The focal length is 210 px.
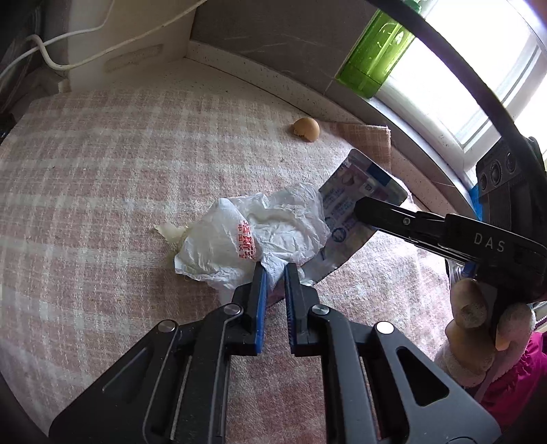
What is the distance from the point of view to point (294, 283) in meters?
0.094

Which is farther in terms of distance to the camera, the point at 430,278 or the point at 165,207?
the point at 430,278

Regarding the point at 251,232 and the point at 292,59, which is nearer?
the point at 251,232

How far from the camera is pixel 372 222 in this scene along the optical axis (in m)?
0.137

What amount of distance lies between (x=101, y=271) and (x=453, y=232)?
0.227m

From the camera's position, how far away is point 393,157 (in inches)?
13.72

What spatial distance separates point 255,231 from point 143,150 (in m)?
0.154

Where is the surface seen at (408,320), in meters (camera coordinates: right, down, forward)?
(0.144, 0.113, 0.172)

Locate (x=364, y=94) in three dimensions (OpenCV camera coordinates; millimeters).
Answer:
(175, -237, 332)

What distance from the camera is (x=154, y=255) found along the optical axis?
137 millimetres

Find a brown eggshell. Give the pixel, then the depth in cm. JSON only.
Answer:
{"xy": [306, 129], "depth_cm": 28.1}

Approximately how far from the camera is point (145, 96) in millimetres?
215

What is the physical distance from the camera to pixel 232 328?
68mm

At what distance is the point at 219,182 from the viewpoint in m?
0.195

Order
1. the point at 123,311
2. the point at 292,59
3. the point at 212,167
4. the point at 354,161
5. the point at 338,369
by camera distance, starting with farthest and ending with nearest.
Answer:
the point at 292,59
the point at 212,167
the point at 354,161
the point at 123,311
the point at 338,369

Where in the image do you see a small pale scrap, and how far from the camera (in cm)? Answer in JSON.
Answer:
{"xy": [171, 232], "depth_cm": 15.2}

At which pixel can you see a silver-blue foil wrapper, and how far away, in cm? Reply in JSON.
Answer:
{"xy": [340, 211], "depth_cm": 15.3}

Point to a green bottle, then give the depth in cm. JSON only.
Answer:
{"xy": [373, 58], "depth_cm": 28.4}

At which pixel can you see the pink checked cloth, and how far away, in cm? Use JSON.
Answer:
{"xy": [103, 178], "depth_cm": 14.6}

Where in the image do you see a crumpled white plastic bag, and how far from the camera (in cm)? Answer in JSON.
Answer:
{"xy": [253, 236], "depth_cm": 12.5}

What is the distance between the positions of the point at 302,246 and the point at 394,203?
7.9 cm

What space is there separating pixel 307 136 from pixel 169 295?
26.2cm

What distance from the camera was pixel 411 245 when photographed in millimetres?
236
